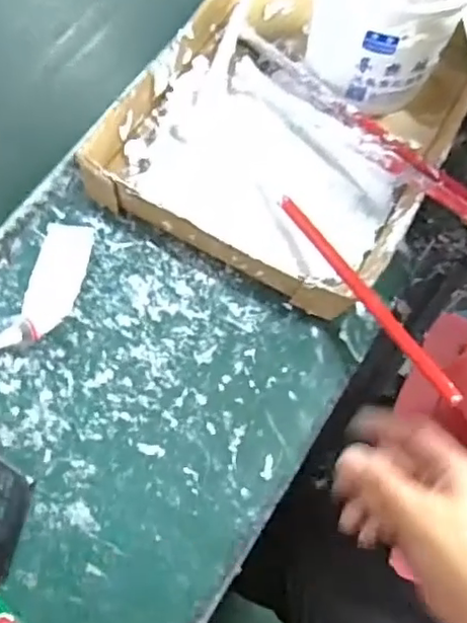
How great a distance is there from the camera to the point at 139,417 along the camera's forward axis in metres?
0.421

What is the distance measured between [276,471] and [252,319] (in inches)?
4.53

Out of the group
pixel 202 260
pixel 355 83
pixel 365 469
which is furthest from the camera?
pixel 355 83

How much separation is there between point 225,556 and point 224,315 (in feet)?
0.569

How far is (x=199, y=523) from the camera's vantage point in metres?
0.391

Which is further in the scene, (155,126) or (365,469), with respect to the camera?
(155,126)

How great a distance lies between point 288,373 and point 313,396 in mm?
25

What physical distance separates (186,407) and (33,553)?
0.139 m

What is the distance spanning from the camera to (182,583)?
37.3 cm

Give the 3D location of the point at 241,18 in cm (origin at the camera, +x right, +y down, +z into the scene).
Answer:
(0.5, -24.5, 56.6)

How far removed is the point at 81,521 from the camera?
1.268ft

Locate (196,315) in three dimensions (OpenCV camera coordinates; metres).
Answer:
(-0.029, 0.005, 0.462)

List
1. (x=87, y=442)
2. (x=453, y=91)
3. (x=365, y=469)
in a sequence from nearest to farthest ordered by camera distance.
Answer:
(x=365, y=469) < (x=87, y=442) < (x=453, y=91)

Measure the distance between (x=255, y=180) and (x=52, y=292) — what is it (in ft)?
0.606

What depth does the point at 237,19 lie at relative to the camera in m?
0.564

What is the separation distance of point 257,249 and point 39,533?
26.1 cm

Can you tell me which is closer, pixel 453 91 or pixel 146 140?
pixel 146 140

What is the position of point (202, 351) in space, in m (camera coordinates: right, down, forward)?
(-0.024, 0.031, 0.448)

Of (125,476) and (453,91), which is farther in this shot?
(453,91)

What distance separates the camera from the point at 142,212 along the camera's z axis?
0.481 meters

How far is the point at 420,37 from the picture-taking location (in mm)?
495

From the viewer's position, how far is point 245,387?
0.437 meters

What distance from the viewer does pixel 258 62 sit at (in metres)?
0.574
